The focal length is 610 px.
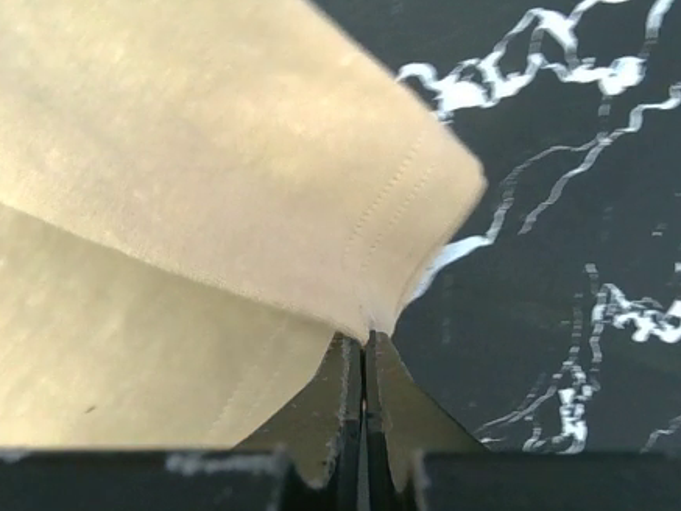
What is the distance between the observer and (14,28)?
136 millimetres

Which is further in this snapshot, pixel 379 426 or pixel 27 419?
pixel 27 419

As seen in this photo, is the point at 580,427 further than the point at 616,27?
Yes

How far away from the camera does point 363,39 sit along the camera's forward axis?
0.17m

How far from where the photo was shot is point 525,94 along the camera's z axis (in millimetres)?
197

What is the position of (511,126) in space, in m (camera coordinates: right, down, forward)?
(0.056, -0.042, 0.197)

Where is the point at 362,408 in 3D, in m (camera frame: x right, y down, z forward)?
(0.004, 0.025, 0.101)

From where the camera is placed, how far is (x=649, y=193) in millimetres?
230

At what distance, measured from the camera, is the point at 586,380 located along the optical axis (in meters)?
0.23

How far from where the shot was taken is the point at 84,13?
142mm

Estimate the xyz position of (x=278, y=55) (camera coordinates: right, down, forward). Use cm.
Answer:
(-1.6, -5.2, 16.0)

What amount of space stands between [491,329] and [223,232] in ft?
0.32

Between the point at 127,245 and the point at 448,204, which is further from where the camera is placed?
the point at 448,204

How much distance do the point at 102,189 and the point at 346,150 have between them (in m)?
0.07

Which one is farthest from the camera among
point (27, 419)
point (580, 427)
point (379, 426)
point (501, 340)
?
point (580, 427)

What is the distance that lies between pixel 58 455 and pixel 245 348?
133 mm

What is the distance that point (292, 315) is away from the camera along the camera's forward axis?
17.0cm

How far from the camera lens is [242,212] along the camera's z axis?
0.532ft

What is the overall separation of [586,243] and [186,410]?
5.87 inches

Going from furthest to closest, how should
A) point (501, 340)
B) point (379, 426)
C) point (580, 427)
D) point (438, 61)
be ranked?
point (580, 427) → point (501, 340) → point (438, 61) → point (379, 426)

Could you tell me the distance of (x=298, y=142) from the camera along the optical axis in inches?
6.55

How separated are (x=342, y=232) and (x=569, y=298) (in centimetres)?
9.6

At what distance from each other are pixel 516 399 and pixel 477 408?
17 mm
